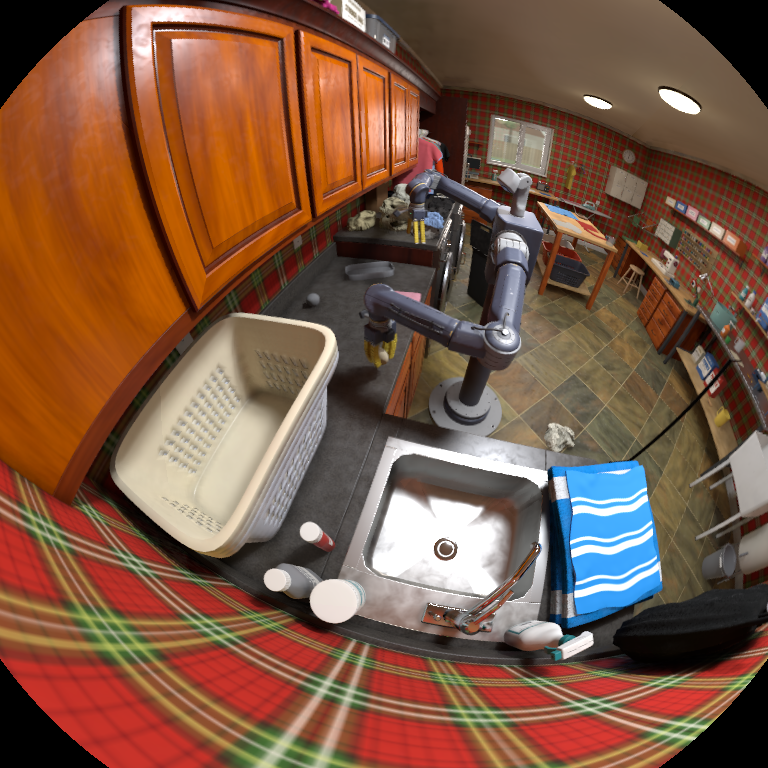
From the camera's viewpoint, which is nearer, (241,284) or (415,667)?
(415,667)

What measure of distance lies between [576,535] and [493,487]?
1.103 ft

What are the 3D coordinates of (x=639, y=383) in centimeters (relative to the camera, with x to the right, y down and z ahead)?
(264.7, -0.5, 211.2)

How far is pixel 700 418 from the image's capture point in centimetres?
176.6

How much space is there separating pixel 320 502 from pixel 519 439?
1.57 metres

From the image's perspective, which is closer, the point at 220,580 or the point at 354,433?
the point at 220,580

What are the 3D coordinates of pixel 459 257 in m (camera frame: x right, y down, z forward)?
(0.706, -1.183, 2.421)

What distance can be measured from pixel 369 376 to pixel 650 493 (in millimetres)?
2349

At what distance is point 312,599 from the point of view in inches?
15.56

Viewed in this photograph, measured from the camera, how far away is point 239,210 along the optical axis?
450mm

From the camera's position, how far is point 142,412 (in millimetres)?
520

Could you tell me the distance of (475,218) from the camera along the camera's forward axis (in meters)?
4.50

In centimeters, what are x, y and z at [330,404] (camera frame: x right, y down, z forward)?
(-17.6, 6.8, 92.5)

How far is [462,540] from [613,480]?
51.2cm

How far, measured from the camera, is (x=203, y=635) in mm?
180

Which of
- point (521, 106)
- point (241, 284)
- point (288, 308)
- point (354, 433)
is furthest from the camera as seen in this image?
point (521, 106)

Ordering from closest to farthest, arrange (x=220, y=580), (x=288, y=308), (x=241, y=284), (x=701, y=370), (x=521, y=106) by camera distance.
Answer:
1. (x=220, y=580)
2. (x=241, y=284)
3. (x=288, y=308)
4. (x=701, y=370)
5. (x=521, y=106)

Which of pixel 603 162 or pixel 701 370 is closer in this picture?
pixel 701 370

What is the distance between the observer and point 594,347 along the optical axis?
243.6cm

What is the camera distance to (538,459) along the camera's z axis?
775 millimetres

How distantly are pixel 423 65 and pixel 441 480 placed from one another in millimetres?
4303

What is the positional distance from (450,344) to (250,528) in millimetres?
589

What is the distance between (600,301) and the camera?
120.04 inches
